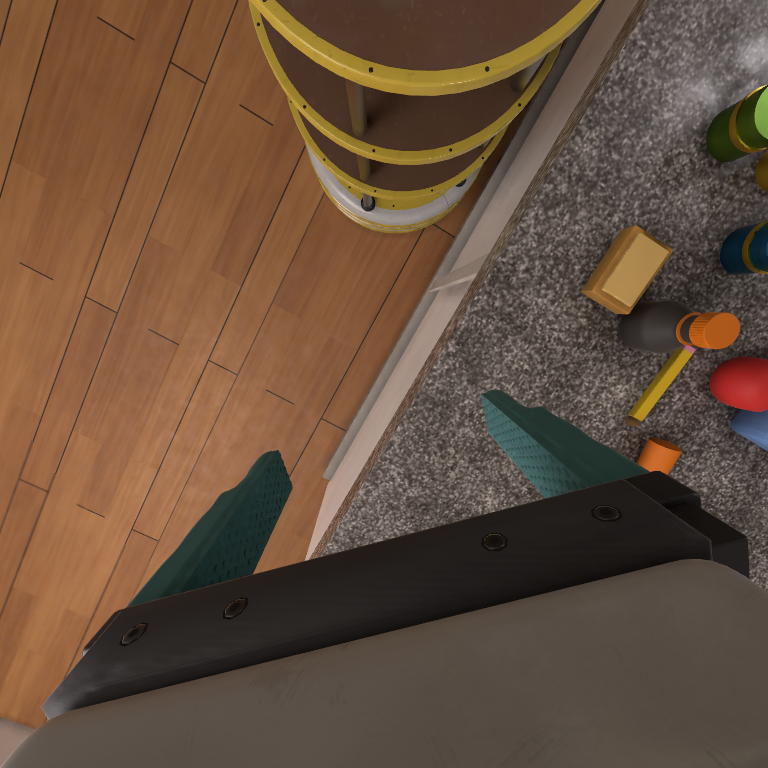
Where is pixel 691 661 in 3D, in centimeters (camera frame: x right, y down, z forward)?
(3.4, 3.0, 3.7)

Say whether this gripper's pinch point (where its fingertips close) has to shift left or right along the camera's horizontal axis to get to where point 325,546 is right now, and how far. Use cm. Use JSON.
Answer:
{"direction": "left", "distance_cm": 9.3}

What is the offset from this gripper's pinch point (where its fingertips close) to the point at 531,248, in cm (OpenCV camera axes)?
(19.2, -20.7, 25.8)

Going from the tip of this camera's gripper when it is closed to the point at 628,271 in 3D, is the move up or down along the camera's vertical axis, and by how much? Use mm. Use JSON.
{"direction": "up", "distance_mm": 170}

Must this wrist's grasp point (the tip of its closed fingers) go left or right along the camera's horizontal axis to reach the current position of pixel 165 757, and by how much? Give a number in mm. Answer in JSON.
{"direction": "left", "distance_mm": 28}

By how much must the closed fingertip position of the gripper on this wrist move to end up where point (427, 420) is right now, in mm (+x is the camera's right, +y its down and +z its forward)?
(63, 22, 308)

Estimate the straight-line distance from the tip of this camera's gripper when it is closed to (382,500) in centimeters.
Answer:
36.5

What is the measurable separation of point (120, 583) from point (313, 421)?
1257 millimetres

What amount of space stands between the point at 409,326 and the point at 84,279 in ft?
4.204

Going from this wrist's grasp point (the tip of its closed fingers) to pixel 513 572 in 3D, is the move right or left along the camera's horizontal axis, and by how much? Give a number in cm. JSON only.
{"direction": "right", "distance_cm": 2.1}

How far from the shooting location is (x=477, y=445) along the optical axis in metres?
0.500

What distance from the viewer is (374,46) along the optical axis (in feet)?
1.375

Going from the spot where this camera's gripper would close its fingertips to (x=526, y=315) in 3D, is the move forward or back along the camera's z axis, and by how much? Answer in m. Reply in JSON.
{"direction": "forward", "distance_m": 0.277}

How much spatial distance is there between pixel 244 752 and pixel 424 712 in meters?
0.022

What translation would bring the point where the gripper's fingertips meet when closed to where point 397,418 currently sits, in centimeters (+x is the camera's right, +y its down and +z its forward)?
(2.1, 2.2, 33.7)

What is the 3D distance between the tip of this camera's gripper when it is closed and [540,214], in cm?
40.4

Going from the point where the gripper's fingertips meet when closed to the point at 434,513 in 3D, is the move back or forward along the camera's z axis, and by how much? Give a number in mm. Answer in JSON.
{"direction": "forward", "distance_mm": 340}

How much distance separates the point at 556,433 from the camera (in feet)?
0.375

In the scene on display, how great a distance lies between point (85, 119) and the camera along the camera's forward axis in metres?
1.209

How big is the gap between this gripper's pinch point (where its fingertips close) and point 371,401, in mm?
1183
